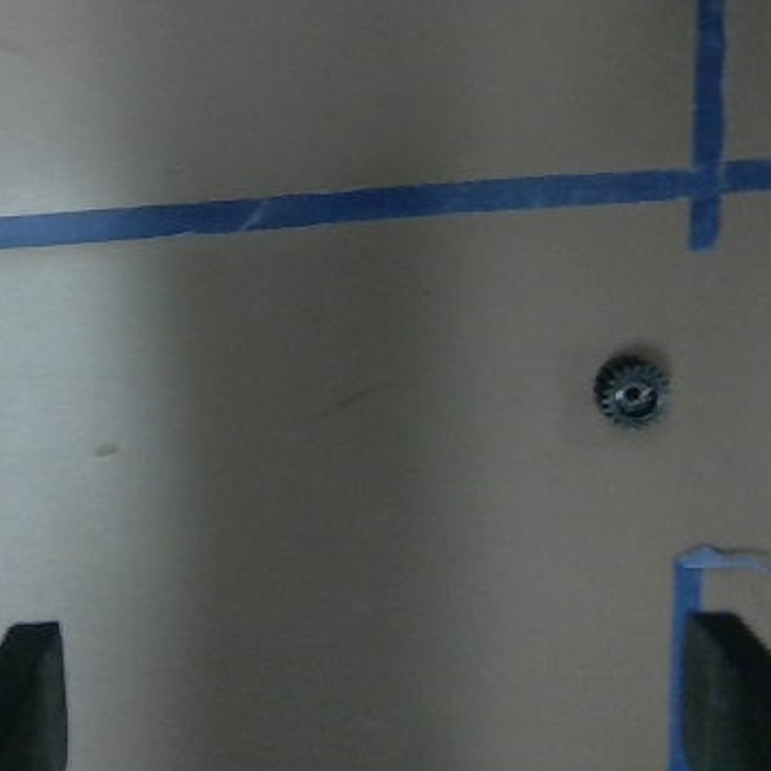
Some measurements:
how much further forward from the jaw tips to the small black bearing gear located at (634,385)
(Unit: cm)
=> 16.5 cm
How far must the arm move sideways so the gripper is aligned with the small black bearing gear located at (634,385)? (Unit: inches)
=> right: 3.8 in
